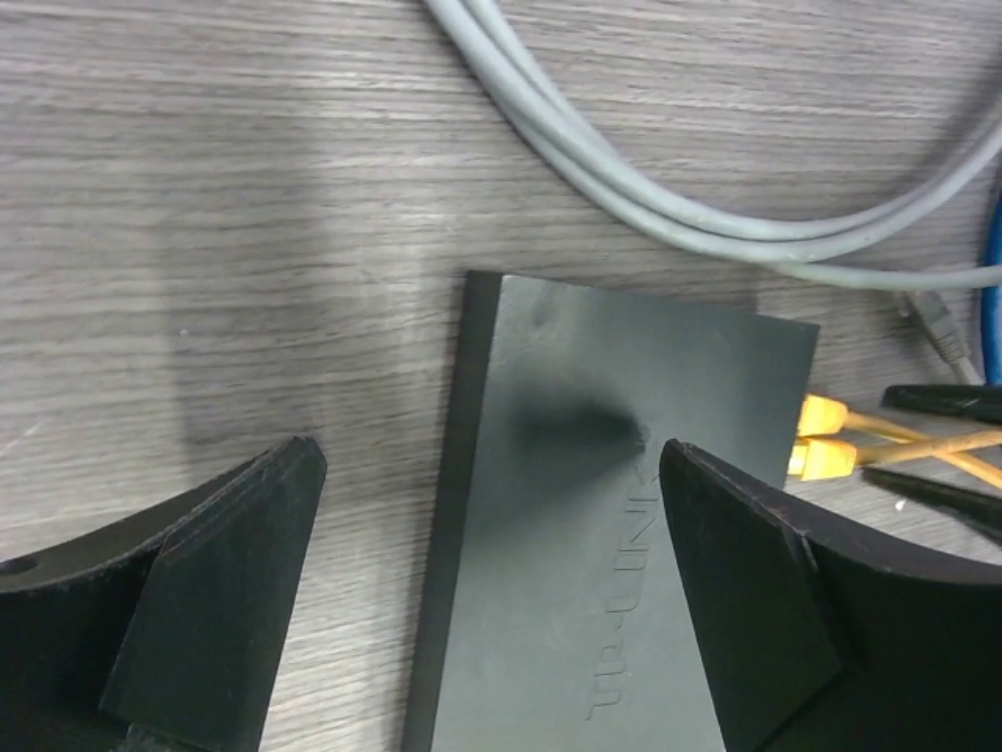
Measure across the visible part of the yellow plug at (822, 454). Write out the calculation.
Real size ≈ 1.3 cm
Edges: (821, 478), (824, 439)
Apparent size = √((824 - 821)² + (478 - 439)²) = 39 px
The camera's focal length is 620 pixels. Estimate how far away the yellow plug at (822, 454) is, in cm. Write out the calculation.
Depth = focal length × real size / apparent size = 620 × 1.3 / 39 = 20.7 cm
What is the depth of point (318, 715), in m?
0.167
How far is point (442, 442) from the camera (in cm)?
16.5
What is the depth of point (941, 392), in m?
0.186
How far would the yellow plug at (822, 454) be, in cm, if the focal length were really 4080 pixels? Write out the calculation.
Depth = focal length × real size / apparent size = 4080 × 1.3 / 39 = 136.0 cm
